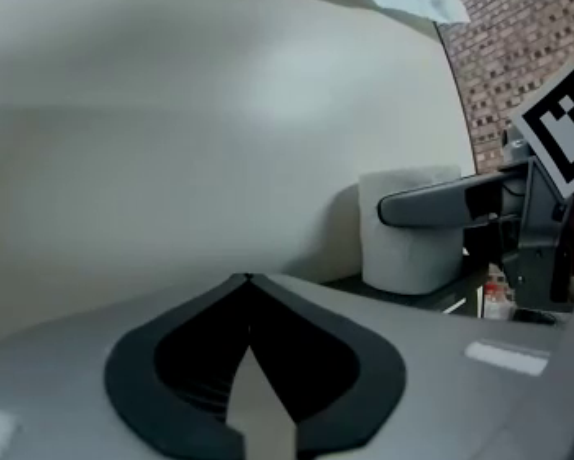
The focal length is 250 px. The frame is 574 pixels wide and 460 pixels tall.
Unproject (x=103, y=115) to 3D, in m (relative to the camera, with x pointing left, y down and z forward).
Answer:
(0.154, -0.089, 0.156)

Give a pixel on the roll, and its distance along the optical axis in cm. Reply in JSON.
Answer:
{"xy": [403, 231], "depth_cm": 19.5}

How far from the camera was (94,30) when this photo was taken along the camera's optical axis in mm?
136

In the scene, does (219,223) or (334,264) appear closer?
(219,223)

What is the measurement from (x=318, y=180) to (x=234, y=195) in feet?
0.289

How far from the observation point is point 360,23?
0.900ft

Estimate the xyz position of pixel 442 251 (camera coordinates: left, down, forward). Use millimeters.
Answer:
(-125, 22, 193)

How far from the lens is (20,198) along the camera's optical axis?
0.435 feet

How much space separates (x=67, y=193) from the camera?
151mm

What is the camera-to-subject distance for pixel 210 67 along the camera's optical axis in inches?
7.53

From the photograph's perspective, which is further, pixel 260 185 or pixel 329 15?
pixel 329 15

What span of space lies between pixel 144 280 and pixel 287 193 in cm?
14.7

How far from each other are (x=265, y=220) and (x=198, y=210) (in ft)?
0.201

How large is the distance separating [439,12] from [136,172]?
1.923 feet

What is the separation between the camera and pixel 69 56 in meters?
0.131

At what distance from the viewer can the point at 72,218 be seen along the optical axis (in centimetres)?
15.5

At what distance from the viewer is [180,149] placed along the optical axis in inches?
7.41
